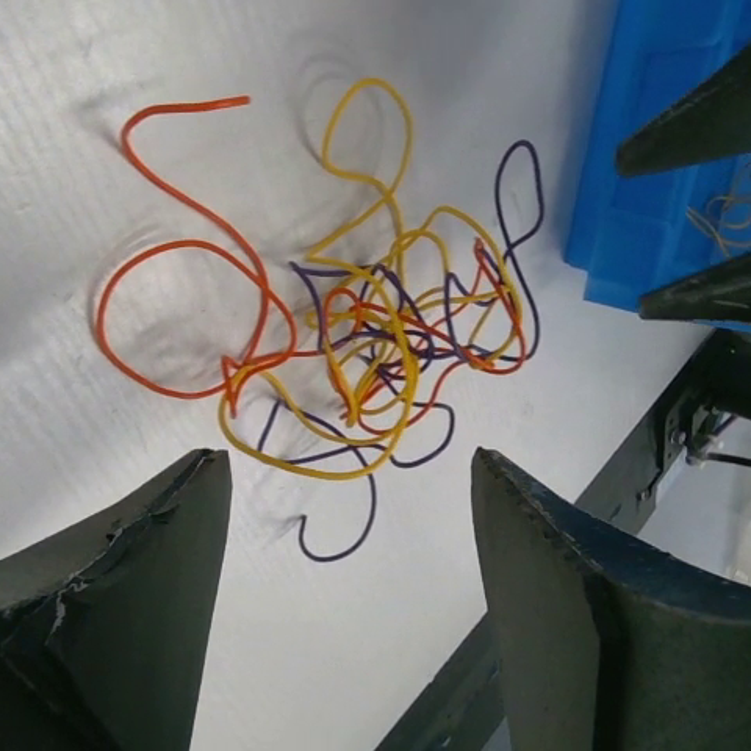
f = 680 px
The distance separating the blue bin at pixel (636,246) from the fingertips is 21 cm.
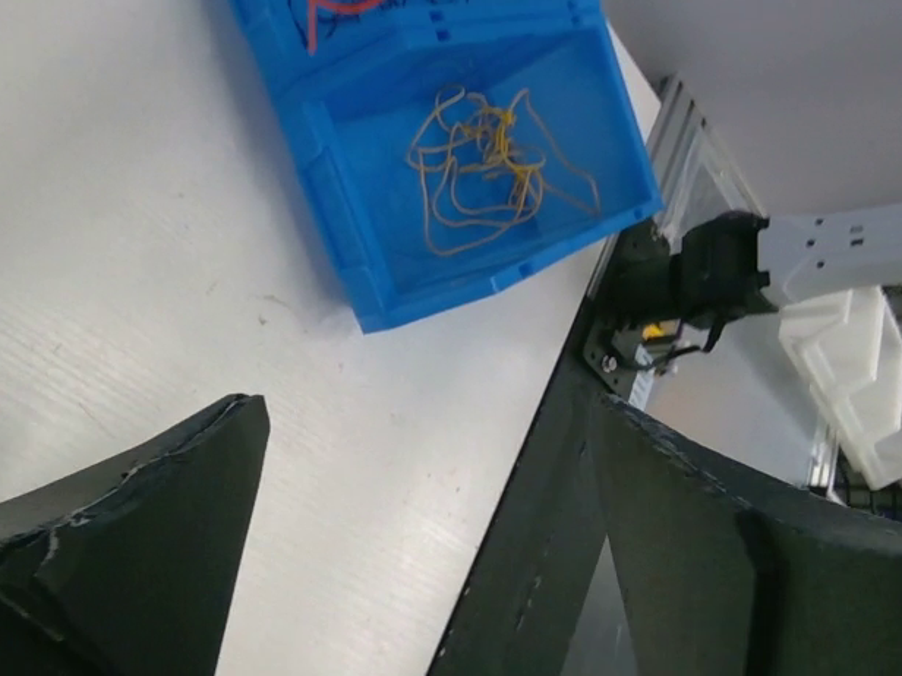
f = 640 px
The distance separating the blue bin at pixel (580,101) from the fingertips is 39 cm.
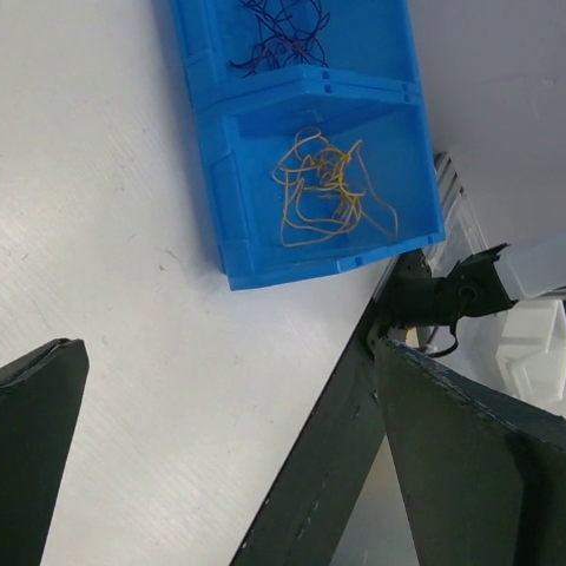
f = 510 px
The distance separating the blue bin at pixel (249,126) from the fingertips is 34 cm.
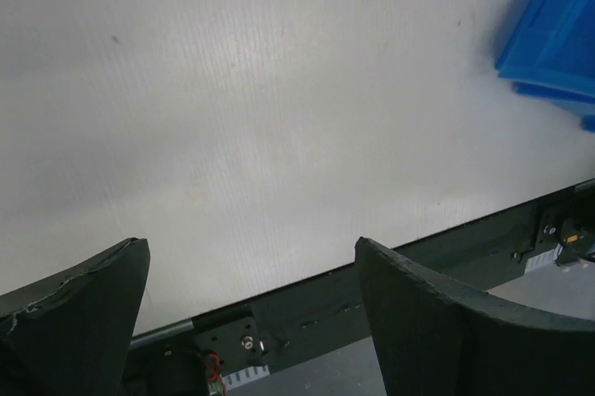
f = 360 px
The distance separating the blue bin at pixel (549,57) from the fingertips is 33 cm.
